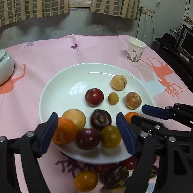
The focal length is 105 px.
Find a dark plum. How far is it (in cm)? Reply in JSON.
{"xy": [88, 141], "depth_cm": 14.6}
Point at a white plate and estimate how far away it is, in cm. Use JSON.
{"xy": [59, 80], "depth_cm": 25.5}
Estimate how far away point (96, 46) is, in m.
0.42
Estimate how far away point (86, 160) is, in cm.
13.1
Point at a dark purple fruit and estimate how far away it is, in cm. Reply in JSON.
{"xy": [101, 119], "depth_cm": 18.3}
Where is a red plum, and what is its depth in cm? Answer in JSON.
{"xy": [94, 97], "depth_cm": 20.8}
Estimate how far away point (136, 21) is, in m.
0.86
